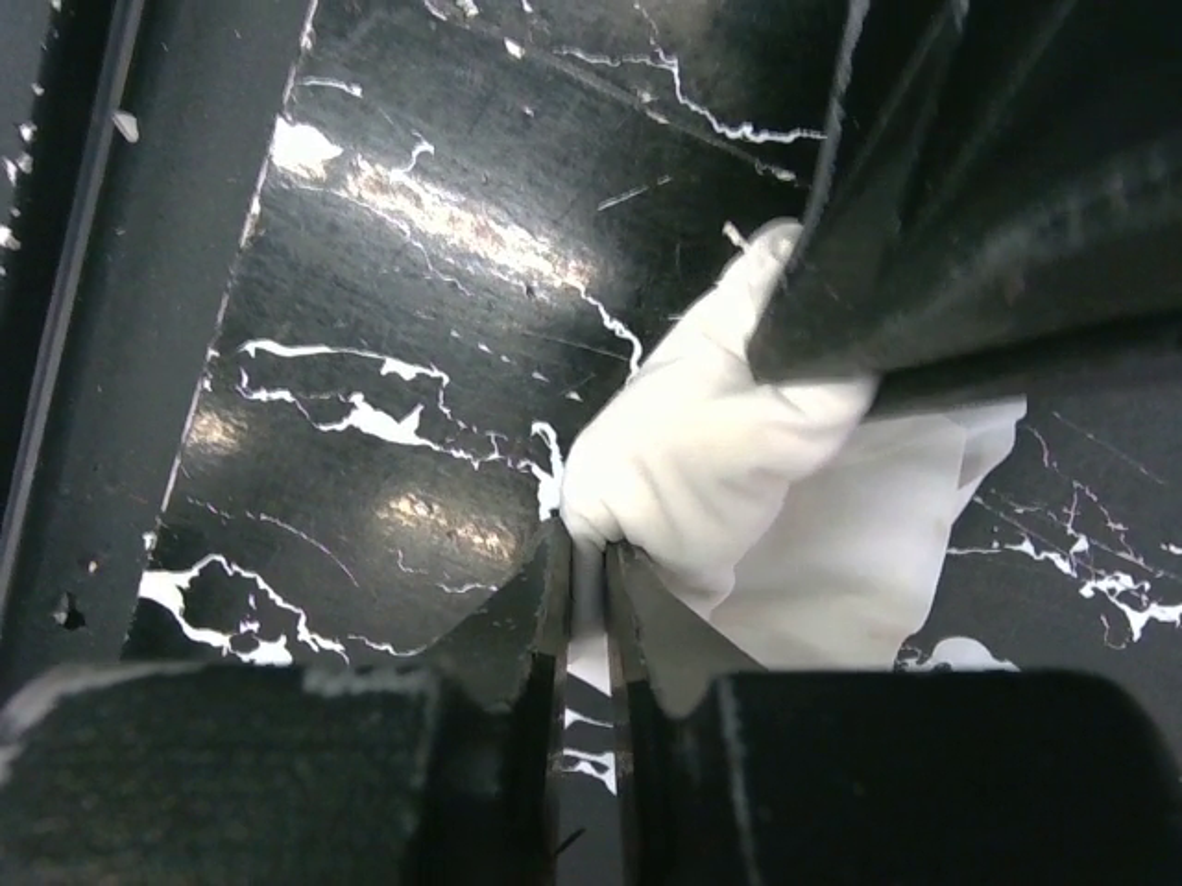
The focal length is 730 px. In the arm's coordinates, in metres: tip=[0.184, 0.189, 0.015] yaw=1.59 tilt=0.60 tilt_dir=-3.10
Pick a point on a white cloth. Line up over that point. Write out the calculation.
White cloth: at (795, 517)
Going straight down, the gripper lands at: (589, 544)
Error right in the picture ≈ 0.041 m
Error up in the picture ≈ 0.007 m
Picture right, in the arm's axes = (cos(yaw), sin(yaw)) = (cos(1.59), sin(1.59)) = (-0.019, 1.000)
Picture up, in the arm's axes = (-sin(yaw), cos(yaw)) = (-1.000, -0.019)
Move = error right × picture right + error up × picture up = 0.041 × (-0.019, 1.000) + 0.007 × (-1.000, -0.019) = (-0.008, 0.041) m
Target = tip + move = (0.184, 0.189) + (-0.008, 0.041) = (0.176, 0.230) m
Distance to move = √((-0.008)² + 0.041²) = 0.042 m
Already lined up (within 0.02 m)? 0.042 ≥ 0.02, so no
